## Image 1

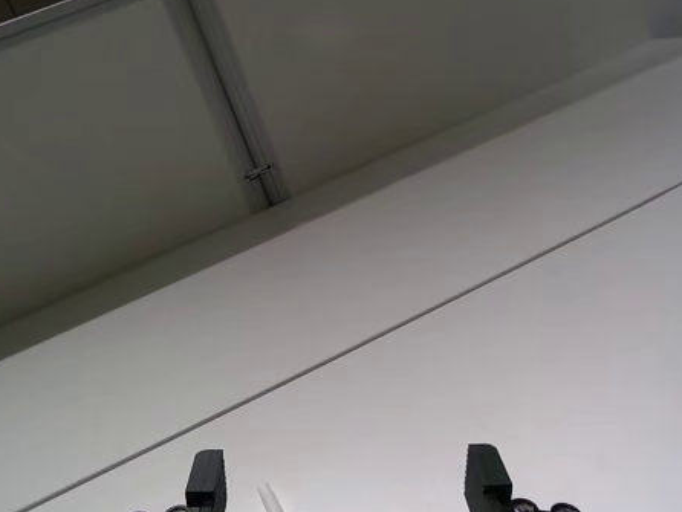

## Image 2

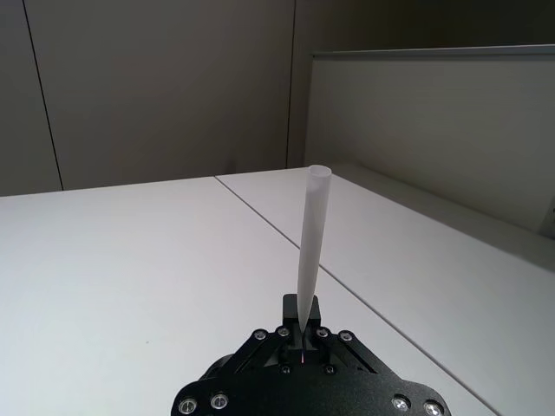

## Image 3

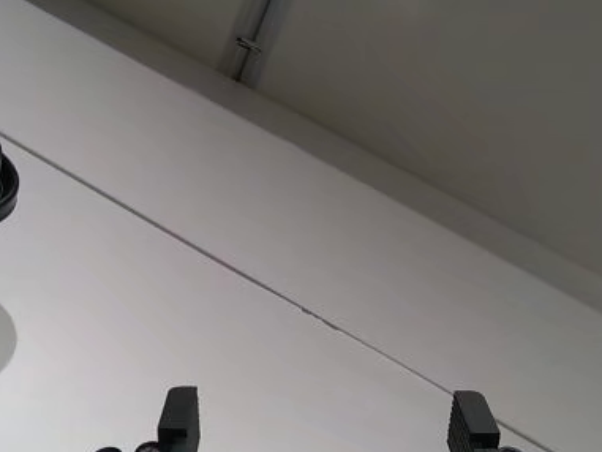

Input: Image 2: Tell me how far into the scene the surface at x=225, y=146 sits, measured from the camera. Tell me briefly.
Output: Looks like 1.423 m.
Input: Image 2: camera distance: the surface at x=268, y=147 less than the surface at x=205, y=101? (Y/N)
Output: N.
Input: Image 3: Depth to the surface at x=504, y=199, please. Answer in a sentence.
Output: It's 0.830 m away.
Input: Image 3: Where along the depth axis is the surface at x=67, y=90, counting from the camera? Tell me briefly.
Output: Somewhere near 0.598 m.
